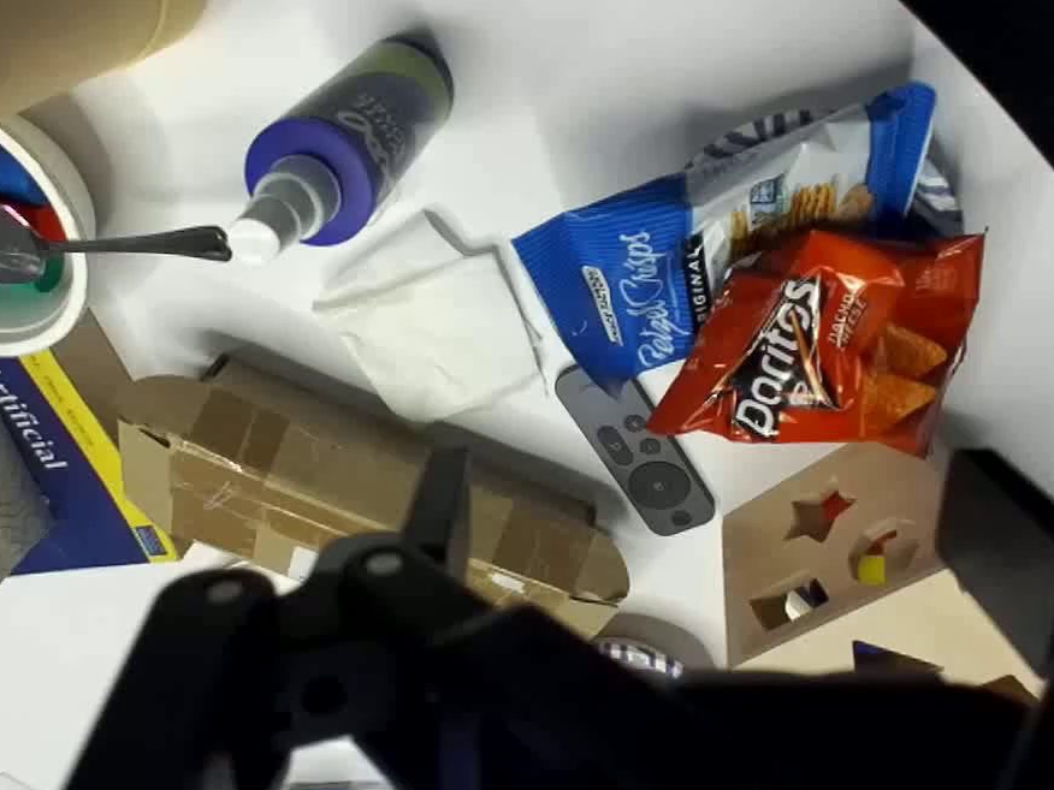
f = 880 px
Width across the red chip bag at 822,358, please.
approx. 0.120 metres
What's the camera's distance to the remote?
approx. 0.552 metres
